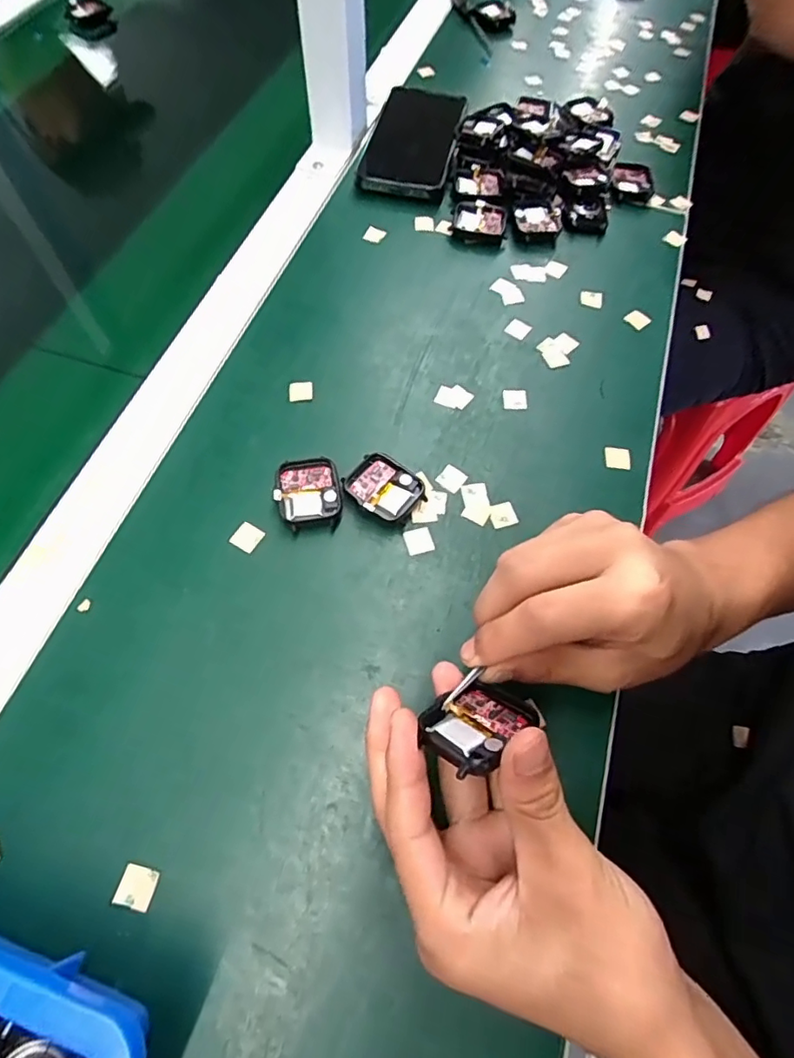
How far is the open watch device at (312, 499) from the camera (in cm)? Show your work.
Opposite edges: (296, 460), (296, 531)
Physical span ≈ 4.3 cm
Span in pixels = 531 − 460 = 71 px
Focal length ≈ 540 px
Depth = focal length × physical span / span in pixels = 540 × 4.3 / 71 = 32.7 cm
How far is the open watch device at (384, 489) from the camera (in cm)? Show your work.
Opposite edges: (355, 468), (411, 515)
Physical span ≈ 4.5 cm
Span in pixels = √((411 − 355)² + (515 − 468)²) = 73 px
Depth = focal length × physical span / span in pixels = 540 × 4.5 / 73 = 33.3 cm
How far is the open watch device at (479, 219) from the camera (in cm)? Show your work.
Opposite edges: (451, 222), (506, 222)
Physical span ≈ 4.5 cm
Span in pixels = 506 − 451 = 55 px
Depth = focal length × physical span / span in pixels = 540 × 4.5 / 55 = 44.2 cm
